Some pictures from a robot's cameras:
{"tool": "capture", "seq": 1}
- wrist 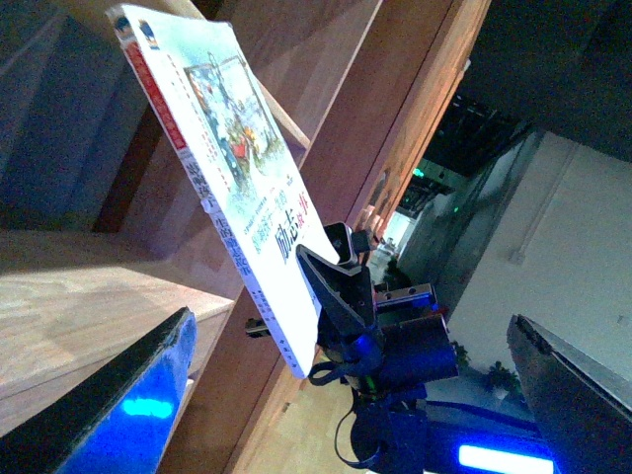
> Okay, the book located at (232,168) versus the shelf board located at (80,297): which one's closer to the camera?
book
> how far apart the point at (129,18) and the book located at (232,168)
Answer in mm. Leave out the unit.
82
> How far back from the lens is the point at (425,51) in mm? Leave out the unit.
806
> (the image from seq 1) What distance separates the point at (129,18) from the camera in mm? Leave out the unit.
153
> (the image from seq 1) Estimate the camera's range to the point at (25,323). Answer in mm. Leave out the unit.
400
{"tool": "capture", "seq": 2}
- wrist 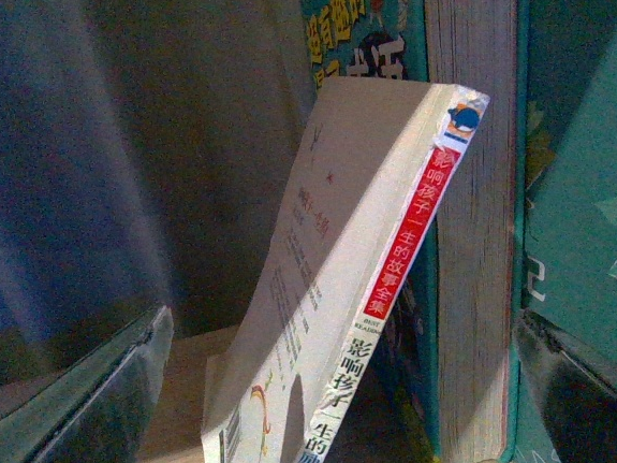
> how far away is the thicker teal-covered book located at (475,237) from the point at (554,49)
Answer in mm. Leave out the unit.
66
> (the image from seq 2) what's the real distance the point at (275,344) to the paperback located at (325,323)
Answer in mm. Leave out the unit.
56
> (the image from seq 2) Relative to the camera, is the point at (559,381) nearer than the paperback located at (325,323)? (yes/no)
Yes
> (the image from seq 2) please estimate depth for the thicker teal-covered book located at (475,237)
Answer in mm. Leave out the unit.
160
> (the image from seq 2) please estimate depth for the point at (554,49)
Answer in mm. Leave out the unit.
130
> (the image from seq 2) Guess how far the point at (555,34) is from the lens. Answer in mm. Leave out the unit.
128
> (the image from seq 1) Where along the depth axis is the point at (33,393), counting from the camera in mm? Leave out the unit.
349
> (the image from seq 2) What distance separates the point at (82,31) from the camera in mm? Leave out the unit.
369
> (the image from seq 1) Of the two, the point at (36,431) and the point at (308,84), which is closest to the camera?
point at (36,431)
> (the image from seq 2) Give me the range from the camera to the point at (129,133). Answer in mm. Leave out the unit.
405
